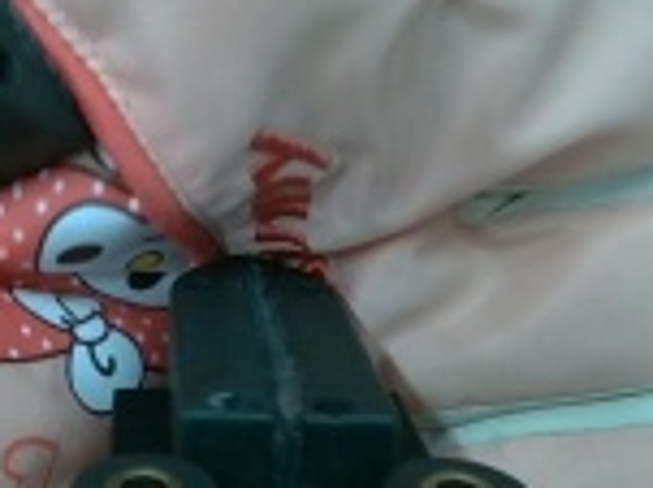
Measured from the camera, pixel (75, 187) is 107 mm away.
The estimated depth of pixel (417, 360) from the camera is 100 mm.
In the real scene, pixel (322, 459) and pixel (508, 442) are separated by 31 mm, point to point.
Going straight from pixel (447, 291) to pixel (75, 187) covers 43 mm.
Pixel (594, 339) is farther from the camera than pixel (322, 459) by 23 mm.
